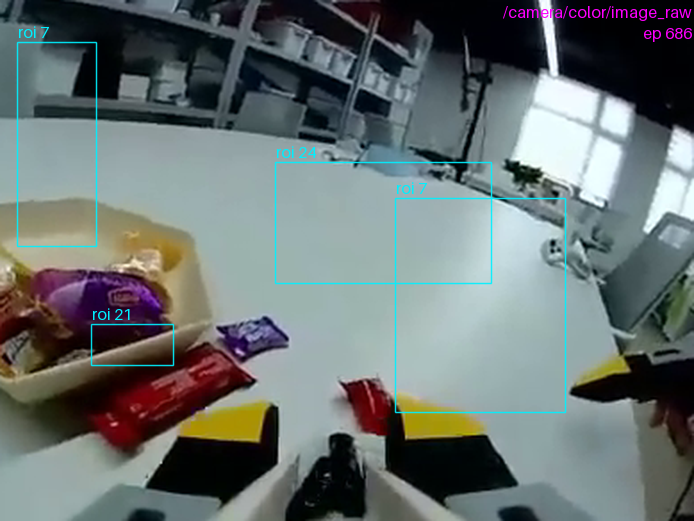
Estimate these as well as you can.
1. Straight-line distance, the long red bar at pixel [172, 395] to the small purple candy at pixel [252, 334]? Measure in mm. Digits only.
75
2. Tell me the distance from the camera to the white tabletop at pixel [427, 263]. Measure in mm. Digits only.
483
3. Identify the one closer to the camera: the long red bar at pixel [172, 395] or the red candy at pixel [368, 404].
long red bar
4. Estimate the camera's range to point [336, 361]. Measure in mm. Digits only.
240
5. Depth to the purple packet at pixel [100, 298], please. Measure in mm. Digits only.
153
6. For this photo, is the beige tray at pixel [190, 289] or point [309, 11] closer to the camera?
beige tray at pixel [190, 289]
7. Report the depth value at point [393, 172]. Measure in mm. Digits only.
1207
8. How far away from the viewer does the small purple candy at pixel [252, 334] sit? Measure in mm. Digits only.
220
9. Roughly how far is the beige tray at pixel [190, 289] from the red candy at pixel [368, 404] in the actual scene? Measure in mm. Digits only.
128
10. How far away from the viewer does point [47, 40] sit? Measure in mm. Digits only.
1357
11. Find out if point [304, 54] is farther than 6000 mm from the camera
nope
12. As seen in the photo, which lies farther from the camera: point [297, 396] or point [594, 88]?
point [594, 88]
